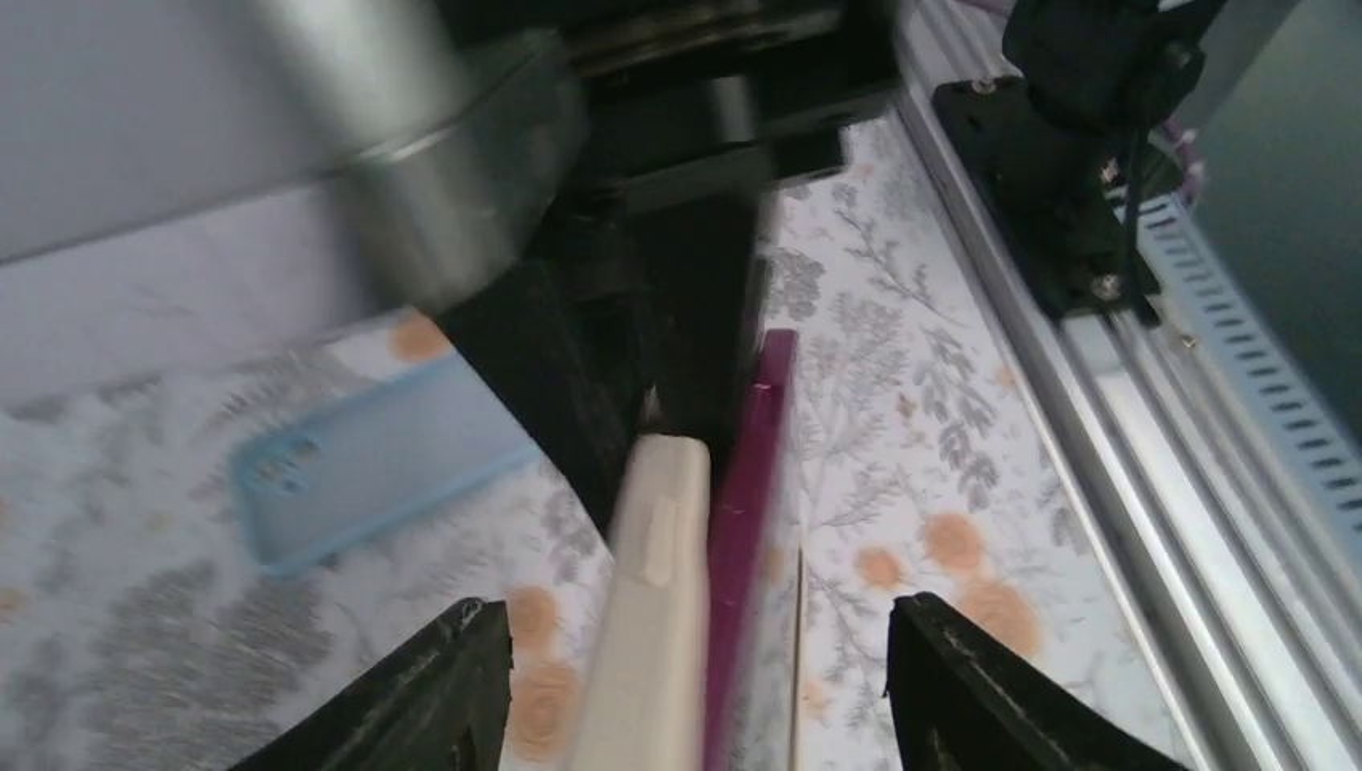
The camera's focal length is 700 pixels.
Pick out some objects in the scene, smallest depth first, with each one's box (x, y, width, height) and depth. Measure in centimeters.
purple strip: [703, 329, 94, 442]; 9.3 cm
light blue plastic tray: [230, 353, 310, 224]; 34.9 cm

